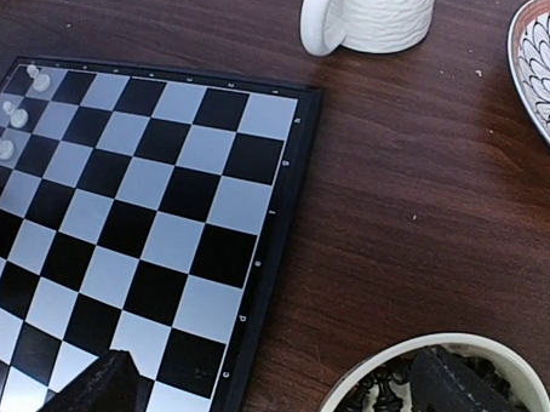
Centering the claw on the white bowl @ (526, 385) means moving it 12.9 centimeters to the right and 8.2 centimeters down.
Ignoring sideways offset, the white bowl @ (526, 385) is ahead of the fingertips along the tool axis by 3.5 centimeters.
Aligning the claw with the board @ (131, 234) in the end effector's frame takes 8.4 centimeters to the left and 5.0 centimeters down.
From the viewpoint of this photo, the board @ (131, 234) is 23.4 centimeters away.
